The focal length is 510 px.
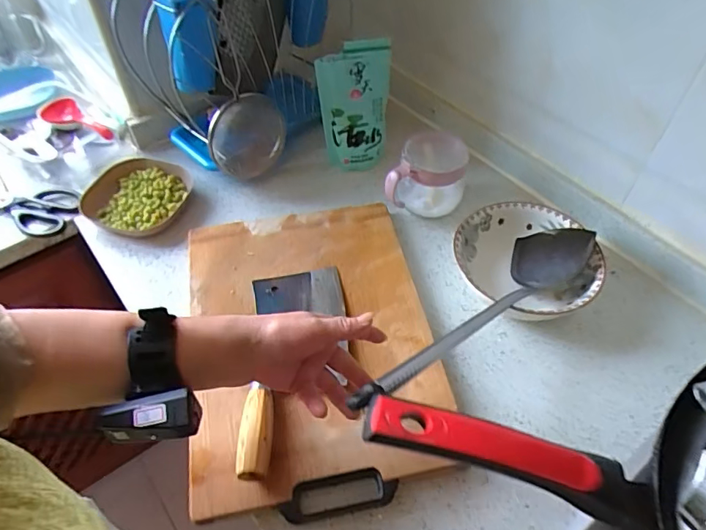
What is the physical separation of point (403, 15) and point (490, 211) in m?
0.741

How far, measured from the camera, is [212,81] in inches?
27.43

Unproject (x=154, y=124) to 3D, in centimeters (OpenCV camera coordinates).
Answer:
(-31.6, -22.3, 81.1)

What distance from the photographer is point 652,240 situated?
661 millimetres

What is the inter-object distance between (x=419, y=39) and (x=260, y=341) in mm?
1052

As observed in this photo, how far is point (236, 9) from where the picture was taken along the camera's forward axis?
65.7cm

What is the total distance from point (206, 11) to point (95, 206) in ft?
1.078

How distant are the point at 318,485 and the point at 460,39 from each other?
1.035m

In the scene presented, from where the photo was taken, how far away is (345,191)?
78.9 cm

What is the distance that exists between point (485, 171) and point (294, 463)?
0.513 meters

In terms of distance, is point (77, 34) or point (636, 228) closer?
point (636, 228)

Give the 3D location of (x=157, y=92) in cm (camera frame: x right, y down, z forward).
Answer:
(-28.3, -25.0, 73.9)

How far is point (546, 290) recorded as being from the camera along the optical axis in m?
0.631

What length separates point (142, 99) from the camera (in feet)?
2.552

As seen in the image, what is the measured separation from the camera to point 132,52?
714 millimetres

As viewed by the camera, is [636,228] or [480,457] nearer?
[480,457]

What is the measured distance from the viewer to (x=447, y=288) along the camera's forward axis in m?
0.668

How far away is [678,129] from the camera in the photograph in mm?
593

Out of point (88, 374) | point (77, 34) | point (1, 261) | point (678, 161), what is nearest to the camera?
point (88, 374)

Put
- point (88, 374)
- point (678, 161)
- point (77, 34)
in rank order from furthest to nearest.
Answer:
point (77, 34), point (678, 161), point (88, 374)

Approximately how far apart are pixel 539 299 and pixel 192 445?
0.433m

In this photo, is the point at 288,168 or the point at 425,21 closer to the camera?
the point at 288,168

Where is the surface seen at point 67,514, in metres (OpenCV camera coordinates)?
(-0.150, 0.131, 0.269)
